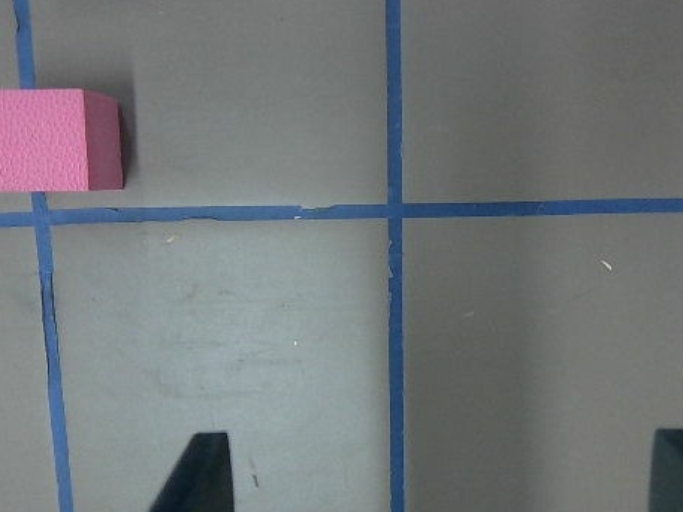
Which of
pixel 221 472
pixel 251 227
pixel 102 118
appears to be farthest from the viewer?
pixel 251 227

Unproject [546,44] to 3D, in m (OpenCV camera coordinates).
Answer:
(0.136, -0.141, 0.458)

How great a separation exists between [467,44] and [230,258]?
0.215 meters

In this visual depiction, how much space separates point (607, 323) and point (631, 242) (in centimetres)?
5.9

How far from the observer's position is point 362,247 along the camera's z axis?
0.482 m

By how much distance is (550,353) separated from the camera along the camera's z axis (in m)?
0.486

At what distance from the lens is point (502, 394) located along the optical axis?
1.614 ft

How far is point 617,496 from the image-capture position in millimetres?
499

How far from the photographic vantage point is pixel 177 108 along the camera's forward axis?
0.475 m

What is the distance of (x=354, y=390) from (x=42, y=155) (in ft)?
0.823

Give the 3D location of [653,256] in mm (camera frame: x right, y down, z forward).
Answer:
(217, 0, 474)

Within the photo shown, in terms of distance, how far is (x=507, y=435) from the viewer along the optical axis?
496mm

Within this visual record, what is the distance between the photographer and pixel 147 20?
1.537ft

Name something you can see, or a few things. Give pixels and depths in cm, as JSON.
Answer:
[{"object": "pinkish-red block", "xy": [51, 139], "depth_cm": 42.2}]

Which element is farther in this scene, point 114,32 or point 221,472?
point 114,32

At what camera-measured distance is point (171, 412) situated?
504 millimetres

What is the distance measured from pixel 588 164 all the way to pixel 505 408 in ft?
0.593
